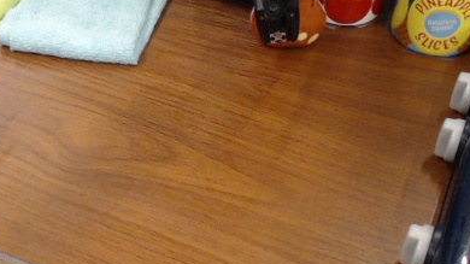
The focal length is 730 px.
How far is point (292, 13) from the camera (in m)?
0.48
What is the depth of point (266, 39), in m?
0.52
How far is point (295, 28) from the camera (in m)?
0.50
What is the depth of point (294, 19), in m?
0.49
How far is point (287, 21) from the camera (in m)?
0.49
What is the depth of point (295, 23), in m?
0.49
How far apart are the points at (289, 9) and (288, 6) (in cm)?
0.2
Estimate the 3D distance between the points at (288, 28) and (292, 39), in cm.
1.4
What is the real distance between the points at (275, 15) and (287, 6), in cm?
2.2
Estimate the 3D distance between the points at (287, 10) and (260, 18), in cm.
1.9
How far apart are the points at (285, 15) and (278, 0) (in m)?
0.02
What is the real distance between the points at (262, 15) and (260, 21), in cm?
0.7
